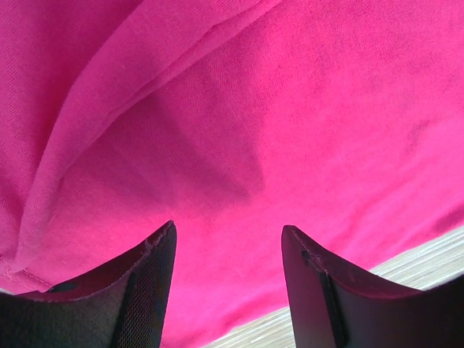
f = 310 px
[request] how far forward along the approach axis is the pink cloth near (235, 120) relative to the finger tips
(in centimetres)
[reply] 3.0 centimetres.
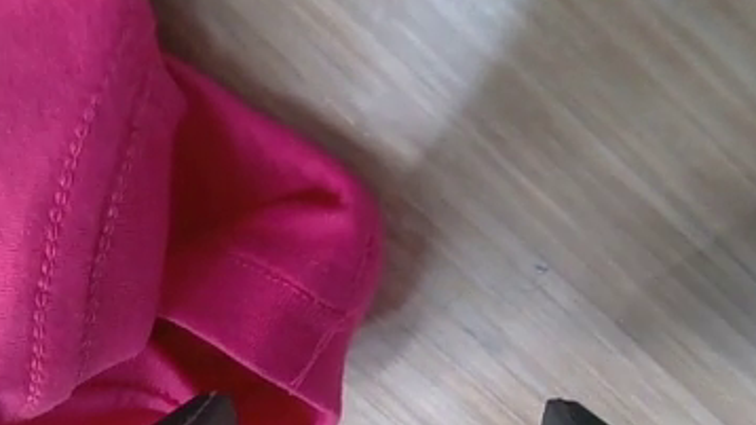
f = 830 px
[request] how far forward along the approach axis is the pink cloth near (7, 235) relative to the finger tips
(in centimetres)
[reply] 1.6 centimetres.
